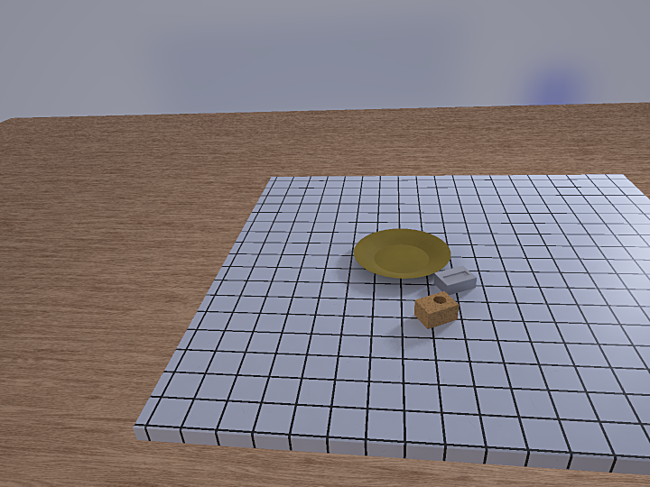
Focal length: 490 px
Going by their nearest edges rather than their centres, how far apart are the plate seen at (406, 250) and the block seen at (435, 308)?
7 cm.
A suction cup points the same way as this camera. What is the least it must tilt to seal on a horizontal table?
60°.
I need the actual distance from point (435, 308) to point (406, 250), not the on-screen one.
24 cm.
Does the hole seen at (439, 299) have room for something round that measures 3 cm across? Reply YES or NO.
NO.
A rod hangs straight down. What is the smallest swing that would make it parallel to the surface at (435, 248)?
67°.
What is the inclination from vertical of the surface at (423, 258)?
89°.
